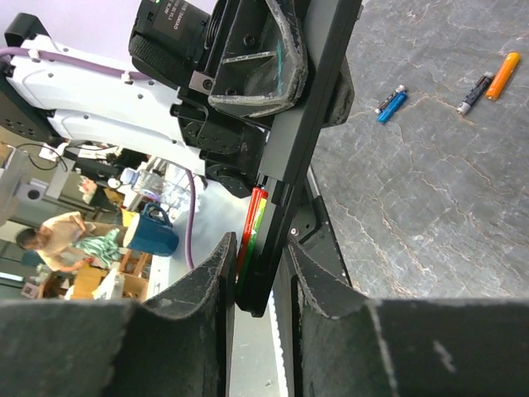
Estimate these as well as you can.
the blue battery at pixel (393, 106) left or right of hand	Right.
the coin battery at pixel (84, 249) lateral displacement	Not in frame.
